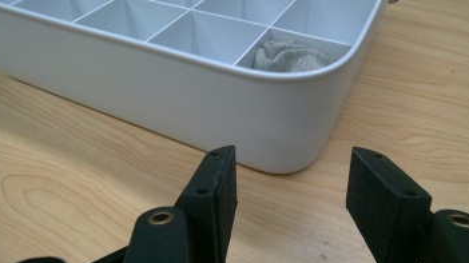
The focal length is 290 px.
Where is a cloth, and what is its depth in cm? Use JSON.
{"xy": [282, 56], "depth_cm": 17.8}
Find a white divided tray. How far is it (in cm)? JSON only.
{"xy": [146, 59], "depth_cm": 13.9}
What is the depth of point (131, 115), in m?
0.197
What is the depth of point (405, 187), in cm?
7.3
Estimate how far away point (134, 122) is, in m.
0.203
